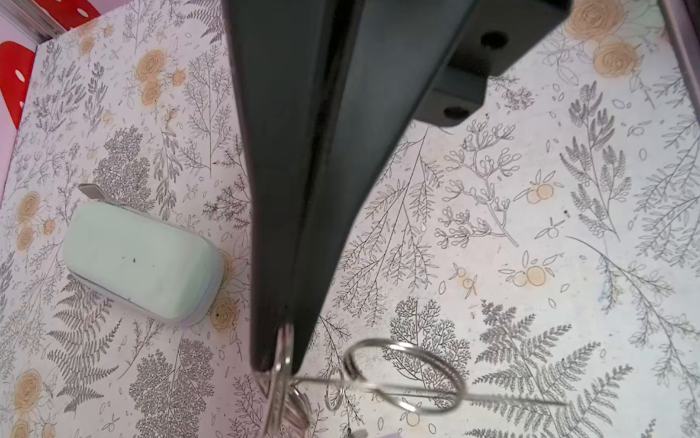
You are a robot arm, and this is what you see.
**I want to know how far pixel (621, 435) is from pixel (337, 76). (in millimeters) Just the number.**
259

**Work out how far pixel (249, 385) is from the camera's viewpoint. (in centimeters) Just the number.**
30

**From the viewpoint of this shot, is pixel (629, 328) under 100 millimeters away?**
no

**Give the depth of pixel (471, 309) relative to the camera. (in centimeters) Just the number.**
27

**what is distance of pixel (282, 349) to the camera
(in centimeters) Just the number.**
8

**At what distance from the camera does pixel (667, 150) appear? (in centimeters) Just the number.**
28

